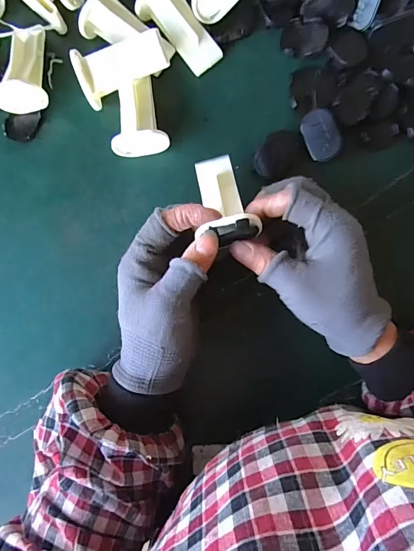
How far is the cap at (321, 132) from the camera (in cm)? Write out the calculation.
Edges: (310, 110), (331, 159)
Actual size ≈ 4.5 cm
Apparent size = √((331 − 310)² + (159 − 110)²) = 53 px
Focal length ≈ 380 px
Distance = focal length × actual size ÷ apparent size = 380 × 4.5 ÷ 53 = 32.3 cm
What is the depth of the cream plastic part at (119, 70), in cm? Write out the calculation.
Edges: (79, 83), (159, 33)
Actual size ≈ 8.2 cm
Apparent size = √((159 − 79)² + (83 − 33)²) = 94 px
Distance = focal length × actual size ÷ apparent size = 380 × 8.2 ÷ 94 = 33.1 cm
